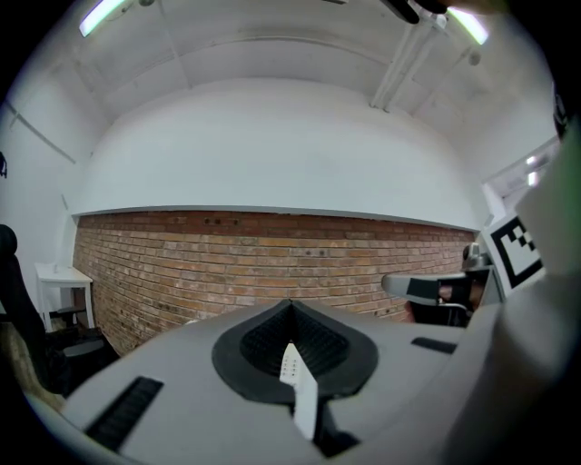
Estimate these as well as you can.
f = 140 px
> Tell me the distance between the camera and the spot at column 203, row 156.
74.5 centimeters
> Say the depth of the spot at column 207, row 246.
77.1 centimeters
> camera-to-spot at column 382, row 129 minus camera-to-spot at column 251, row 301?
26.5 centimeters
> If I'm looking through this camera, how far away is the spot at column 378, row 311?
76.7 centimeters
> Say the depth of the spot at column 256, row 294.
73.5 centimeters
> Say the depth of the spot at column 367, row 283.
80.4 centimeters
